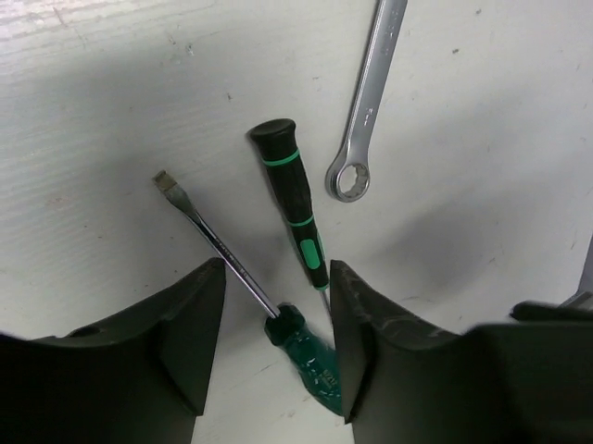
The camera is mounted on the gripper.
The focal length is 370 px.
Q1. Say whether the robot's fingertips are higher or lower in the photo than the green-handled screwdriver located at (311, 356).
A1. higher

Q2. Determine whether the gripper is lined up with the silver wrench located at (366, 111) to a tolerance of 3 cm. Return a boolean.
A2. false

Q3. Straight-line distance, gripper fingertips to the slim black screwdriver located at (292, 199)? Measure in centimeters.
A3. 3.5

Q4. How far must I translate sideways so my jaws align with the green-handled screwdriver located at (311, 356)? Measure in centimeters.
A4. right 1.8

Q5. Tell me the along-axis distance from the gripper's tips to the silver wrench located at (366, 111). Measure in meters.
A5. 0.073

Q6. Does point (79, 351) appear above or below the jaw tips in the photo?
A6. below

